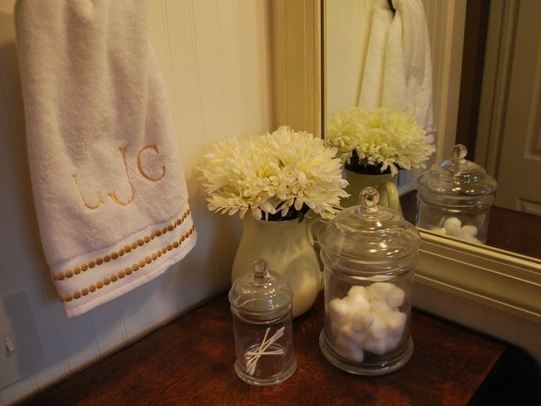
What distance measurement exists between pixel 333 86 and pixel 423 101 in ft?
0.59

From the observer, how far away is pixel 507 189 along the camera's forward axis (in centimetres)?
83

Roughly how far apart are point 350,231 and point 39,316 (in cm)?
50

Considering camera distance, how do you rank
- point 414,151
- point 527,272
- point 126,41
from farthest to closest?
1. point 414,151
2. point 527,272
3. point 126,41

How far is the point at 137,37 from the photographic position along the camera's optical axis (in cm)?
65

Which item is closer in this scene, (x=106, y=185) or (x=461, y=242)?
(x=106, y=185)

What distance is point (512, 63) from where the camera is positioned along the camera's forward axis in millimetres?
797

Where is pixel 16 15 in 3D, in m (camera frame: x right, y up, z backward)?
(-0.30, 0.22, -0.57)

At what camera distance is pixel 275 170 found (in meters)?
0.80

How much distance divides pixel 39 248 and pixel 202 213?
0.30 m

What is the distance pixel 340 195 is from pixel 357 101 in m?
0.24

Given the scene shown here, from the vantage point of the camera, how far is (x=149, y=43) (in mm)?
685

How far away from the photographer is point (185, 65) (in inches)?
32.9

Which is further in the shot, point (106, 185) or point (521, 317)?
point (521, 317)

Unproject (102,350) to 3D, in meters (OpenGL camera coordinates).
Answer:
(-0.29, -0.26, -0.84)

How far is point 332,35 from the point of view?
94cm

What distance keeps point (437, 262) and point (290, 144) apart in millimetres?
339

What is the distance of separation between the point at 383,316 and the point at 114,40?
0.56 metres

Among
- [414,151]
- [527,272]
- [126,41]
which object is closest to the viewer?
[126,41]

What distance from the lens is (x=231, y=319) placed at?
0.93 m

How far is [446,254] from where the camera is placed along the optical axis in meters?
0.85

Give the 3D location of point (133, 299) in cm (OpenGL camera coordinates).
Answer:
(-24, -17, -86)

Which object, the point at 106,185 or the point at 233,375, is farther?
the point at 233,375
